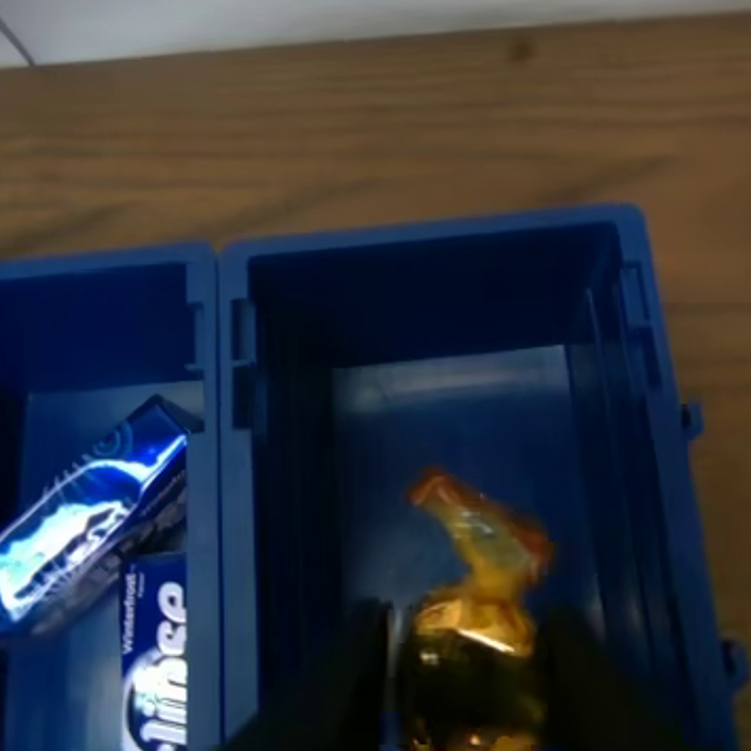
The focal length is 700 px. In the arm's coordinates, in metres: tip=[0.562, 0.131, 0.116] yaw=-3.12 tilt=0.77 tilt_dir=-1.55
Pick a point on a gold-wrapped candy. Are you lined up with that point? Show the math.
Gold-wrapped candy: pixel (474, 620)
Going straight down, the gripper lands at: (478, 600)
Gap right in the picture ~ 0.000 m
Gap up in the picture ~ -0.002 m
Picture right, in the arm's axes = (cos(yaw), sin(yaw)) = (cos(-3.12), sin(-3.12)) = (-1.000, -0.022)
Picture up, in the arm's axes = (-sin(yaw), cos(yaw)) = (0.022, -1.000)
Move = gap right * picture right + gap up * picture up = 0.000 * (-1.000, -0.022) + (-0.002) * (0.022, -1.000) = (0.000, 0.002) m
Target = tip + move = (0.562, 0.131) + (0.000, 0.002) = (0.562, 0.133) m
Length of the move = sqrt(0.000**2 + 0.002**2) = 0.002 m
Lined up (within 0.02 m)? 0.002 < 0.02, so yes
